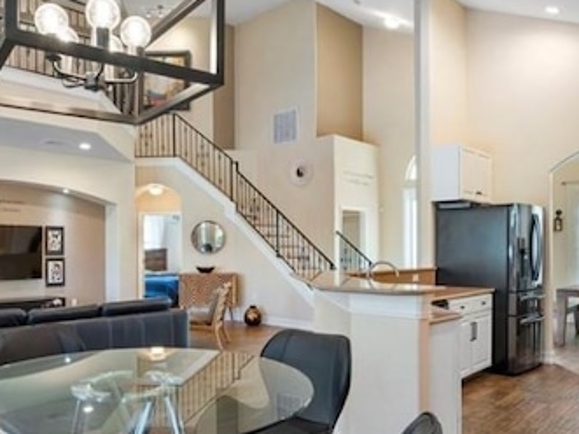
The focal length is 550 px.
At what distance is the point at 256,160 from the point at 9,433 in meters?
9.10

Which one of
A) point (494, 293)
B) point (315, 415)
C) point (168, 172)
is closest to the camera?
point (315, 415)

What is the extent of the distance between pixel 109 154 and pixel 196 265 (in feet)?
8.27

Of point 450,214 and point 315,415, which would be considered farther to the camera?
point 450,214

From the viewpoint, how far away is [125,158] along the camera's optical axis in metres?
8.38

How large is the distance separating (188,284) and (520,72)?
18.6 feet

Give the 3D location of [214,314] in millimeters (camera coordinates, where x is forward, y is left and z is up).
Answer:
(6985, 997, -1270)

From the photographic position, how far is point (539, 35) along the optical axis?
23.0 ft

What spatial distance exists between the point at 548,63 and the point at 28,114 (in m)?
6.08

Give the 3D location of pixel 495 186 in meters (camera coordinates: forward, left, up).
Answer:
(7.25, -2.52, 0.36)

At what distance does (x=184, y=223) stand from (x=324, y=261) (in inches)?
99.9

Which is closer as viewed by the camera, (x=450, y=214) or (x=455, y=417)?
(x=455, y=417)

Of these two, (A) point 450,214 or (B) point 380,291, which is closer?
(B) point 380,291

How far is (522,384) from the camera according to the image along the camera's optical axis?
18.3 ft

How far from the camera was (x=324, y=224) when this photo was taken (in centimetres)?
948

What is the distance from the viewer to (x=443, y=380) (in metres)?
3.46

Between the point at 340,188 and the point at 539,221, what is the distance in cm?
355

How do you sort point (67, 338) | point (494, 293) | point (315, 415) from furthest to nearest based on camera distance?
point (494, 293) > point (67, 338) > point (315, 415)

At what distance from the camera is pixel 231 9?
34.3ft

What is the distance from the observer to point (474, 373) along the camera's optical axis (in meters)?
5.76

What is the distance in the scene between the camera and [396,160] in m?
10.4

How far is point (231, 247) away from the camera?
9478mm

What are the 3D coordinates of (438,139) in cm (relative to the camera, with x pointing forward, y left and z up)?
(668, -167, 88)
